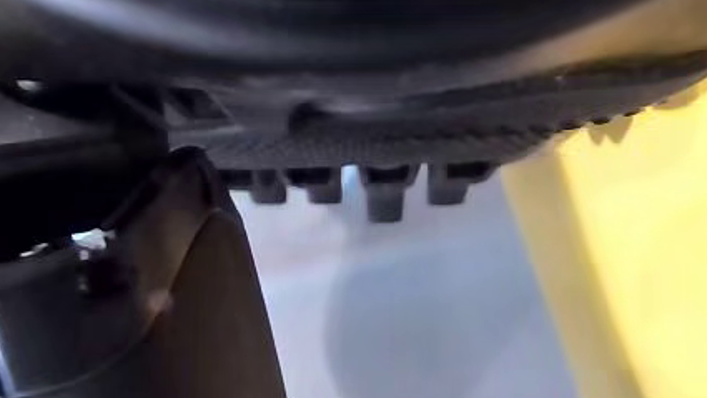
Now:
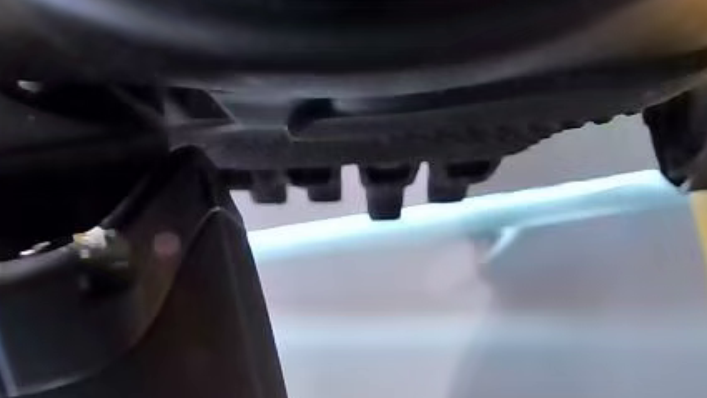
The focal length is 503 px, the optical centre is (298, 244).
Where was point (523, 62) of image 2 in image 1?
on the gripper
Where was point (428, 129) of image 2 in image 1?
on the gripper
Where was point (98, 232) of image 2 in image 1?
on the gripper
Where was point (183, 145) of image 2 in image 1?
on the gripper
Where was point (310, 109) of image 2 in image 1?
on the gripper
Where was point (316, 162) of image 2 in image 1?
on the gripper
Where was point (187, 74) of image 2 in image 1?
on the gripper
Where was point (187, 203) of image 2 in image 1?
on the gripper
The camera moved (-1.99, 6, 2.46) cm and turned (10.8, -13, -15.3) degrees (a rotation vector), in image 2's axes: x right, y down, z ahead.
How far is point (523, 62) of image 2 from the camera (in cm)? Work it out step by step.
Same point in image 1: it moves with the camera, so can't triangulate
Depth ≈ 6.1 cm
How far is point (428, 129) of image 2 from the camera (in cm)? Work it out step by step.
Same point in image 1: it moves with the camera, so can't triangulate
Depth ≈ 8.9 cm
